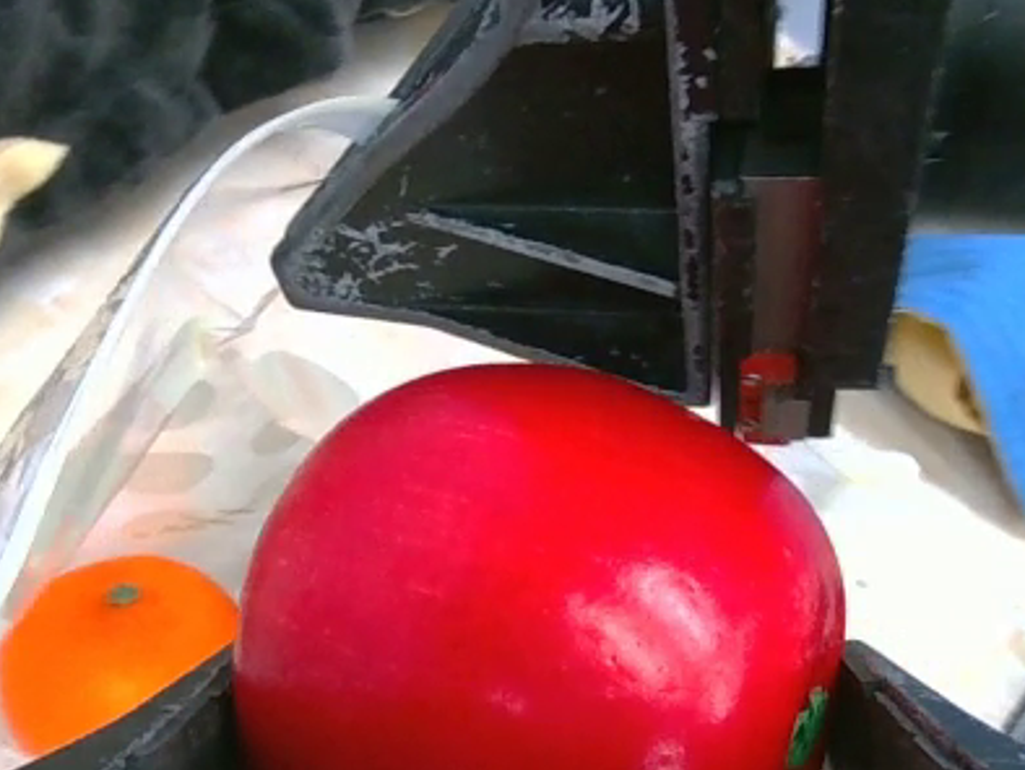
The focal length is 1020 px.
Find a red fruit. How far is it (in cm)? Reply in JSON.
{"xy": [542, 633], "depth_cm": 10.1}
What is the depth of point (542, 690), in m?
0.100
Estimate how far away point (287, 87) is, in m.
0.429
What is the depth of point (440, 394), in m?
0.116
